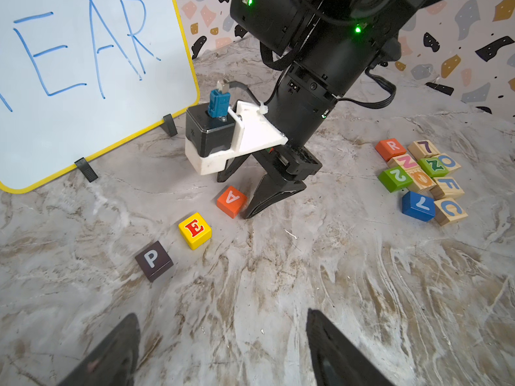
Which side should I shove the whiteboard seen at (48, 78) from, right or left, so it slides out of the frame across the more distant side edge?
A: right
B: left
B
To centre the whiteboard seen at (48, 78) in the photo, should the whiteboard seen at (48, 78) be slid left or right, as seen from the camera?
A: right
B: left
A
